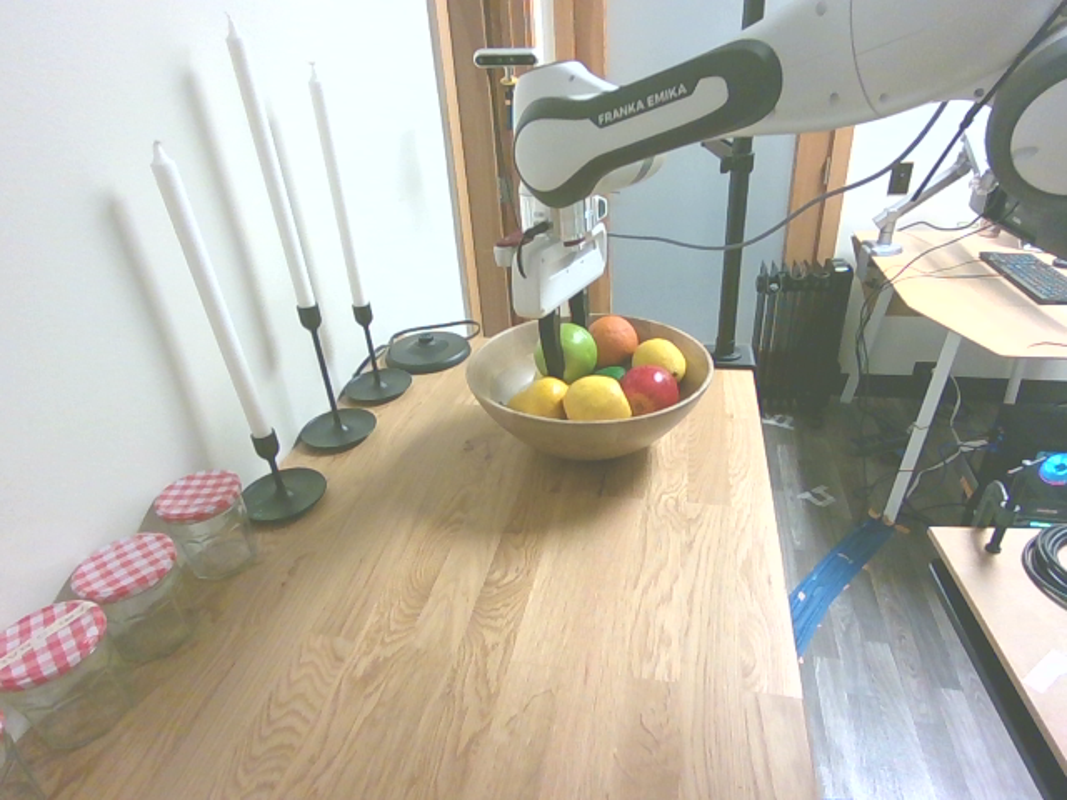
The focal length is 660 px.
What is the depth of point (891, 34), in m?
0.454
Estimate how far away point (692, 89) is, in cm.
51.6
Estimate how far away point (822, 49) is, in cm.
48.1
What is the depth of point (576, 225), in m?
0.744
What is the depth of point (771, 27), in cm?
49.5
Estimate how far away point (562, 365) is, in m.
0.816
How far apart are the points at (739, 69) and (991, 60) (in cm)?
16.3
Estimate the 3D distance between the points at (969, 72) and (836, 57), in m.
0.087
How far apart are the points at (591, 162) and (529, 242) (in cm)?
15.0
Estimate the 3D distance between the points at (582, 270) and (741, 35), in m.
0.345
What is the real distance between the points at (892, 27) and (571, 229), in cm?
36.1
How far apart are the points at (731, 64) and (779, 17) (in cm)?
5.1
